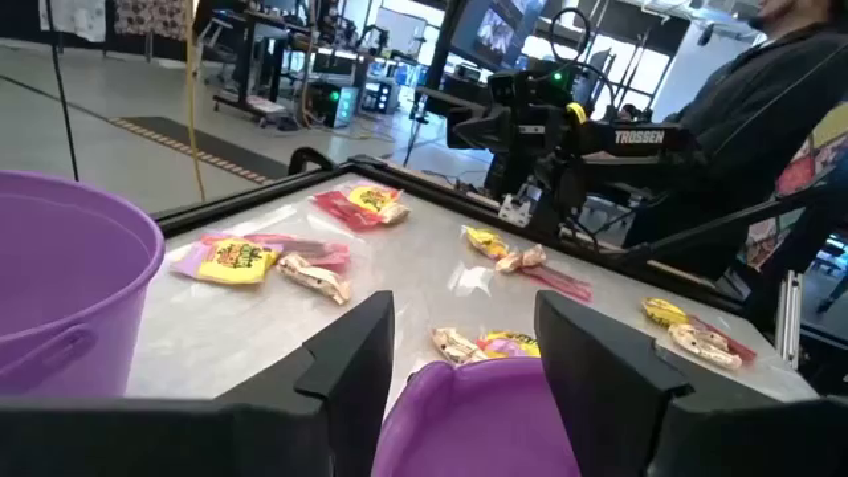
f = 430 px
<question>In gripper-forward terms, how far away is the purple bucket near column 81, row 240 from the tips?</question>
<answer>4.5 in</answer>
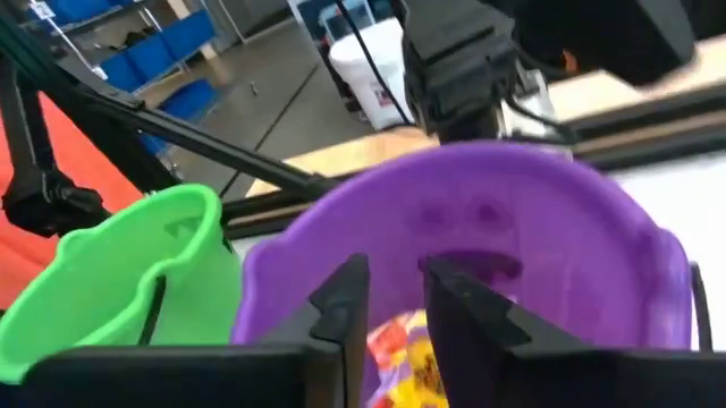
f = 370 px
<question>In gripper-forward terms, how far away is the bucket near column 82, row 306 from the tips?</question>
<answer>6.1 in</answer>
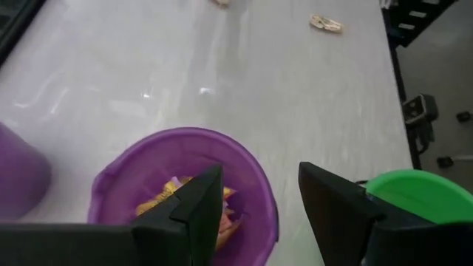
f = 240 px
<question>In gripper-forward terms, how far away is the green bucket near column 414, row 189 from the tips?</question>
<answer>5.2 in</answer>
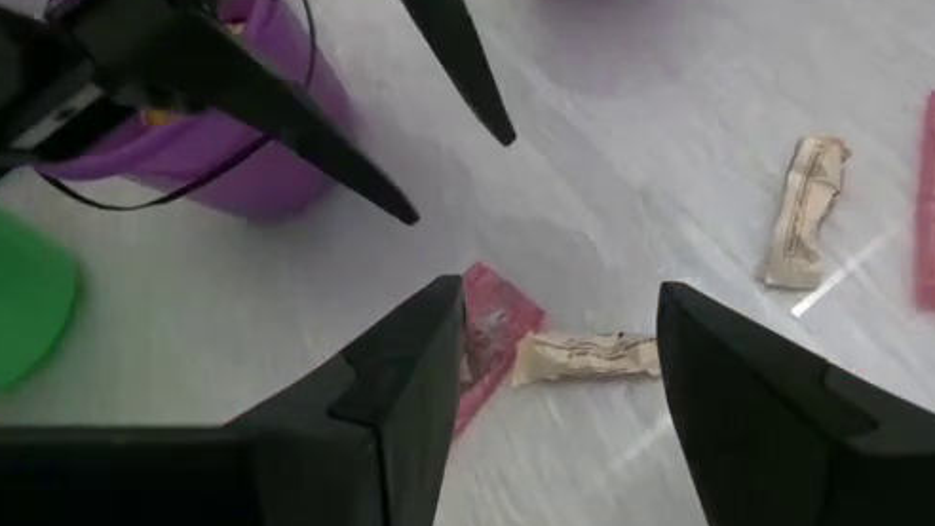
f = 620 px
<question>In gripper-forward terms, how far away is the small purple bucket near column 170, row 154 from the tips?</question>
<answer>7.2 in</answer>
